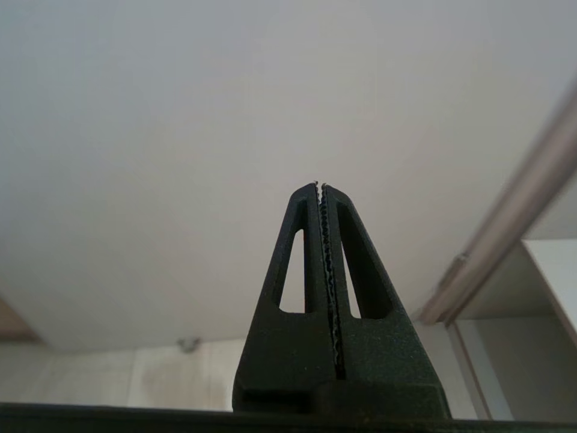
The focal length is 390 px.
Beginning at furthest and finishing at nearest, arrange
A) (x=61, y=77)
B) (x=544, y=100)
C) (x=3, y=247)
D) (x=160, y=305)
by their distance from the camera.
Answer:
(x=160, y=305) > (x=3, y=247) > (x=544, y=100) > (x=61, y=77)

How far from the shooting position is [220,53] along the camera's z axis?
43.8cm

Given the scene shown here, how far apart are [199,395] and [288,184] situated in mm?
639

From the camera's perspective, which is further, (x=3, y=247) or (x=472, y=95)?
(x=3, y=247)

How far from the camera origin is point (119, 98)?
0.467m

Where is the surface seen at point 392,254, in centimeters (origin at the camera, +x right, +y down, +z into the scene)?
(21.1, 7.8, 79.3)

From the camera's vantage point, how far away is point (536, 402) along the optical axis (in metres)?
0.924

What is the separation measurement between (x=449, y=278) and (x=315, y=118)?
565mm

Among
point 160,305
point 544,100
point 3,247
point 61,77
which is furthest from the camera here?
point 160,305

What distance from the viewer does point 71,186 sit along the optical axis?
0.564 metres

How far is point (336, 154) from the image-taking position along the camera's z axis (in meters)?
0.571

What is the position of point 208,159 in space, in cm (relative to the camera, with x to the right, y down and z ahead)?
(-11.5, -8.2, 55.2)

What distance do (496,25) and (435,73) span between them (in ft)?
0.260

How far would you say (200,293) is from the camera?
82.9 cm

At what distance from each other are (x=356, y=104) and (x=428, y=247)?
1.299 ft

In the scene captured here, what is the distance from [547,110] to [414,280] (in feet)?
1.496

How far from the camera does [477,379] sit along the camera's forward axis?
37.55 inches

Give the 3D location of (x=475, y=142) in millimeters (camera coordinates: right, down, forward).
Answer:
(278, -110, 580)

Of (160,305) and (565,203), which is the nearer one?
(565,203)

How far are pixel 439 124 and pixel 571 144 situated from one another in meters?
0.209

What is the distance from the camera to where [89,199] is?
23.16 inches

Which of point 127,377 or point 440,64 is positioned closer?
point 440,64

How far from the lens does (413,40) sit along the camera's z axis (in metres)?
0.449
